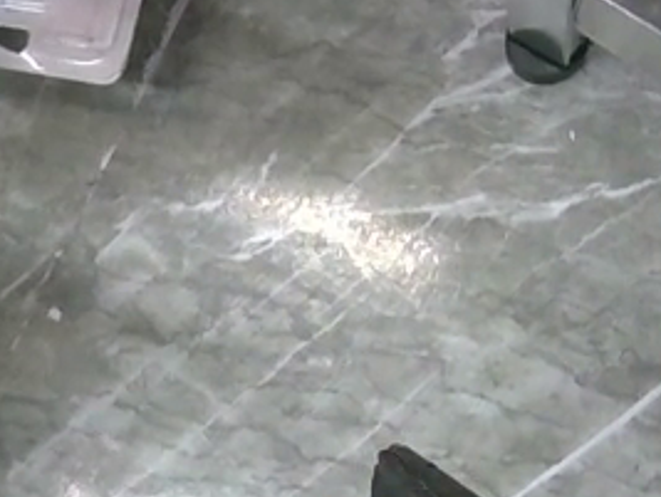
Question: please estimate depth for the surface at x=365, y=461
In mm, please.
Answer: The surface at x=365, y=461 sits about 300mm away.

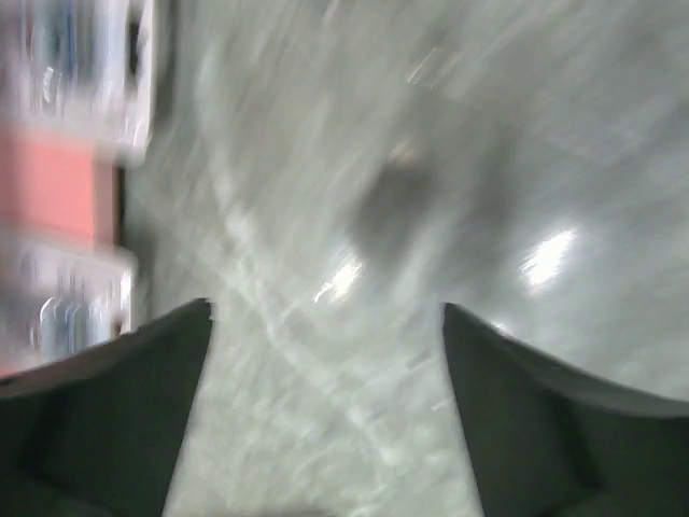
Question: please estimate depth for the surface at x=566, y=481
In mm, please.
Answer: The surface at x=566, y=481 sits about 66mm away.

